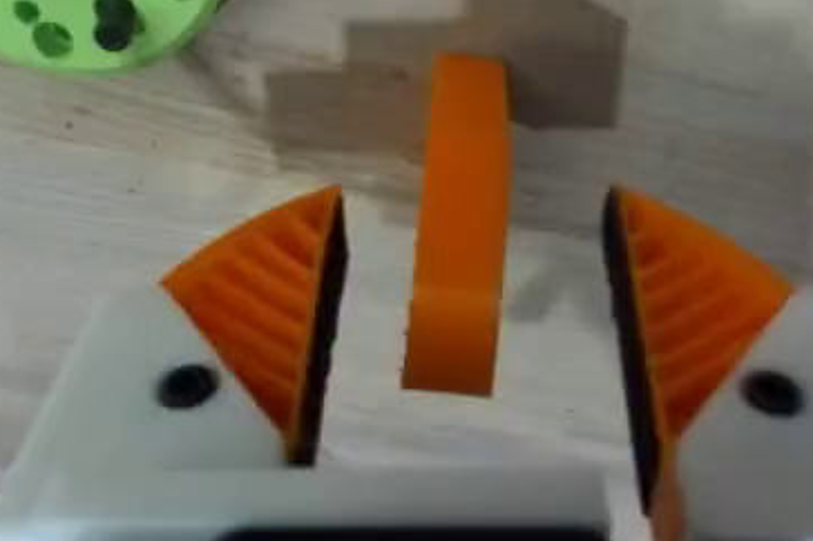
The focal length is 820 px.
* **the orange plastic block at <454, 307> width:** 0.02 meters
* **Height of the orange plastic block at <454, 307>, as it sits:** 0.09 meters
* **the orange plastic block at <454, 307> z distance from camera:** 0.17 meters
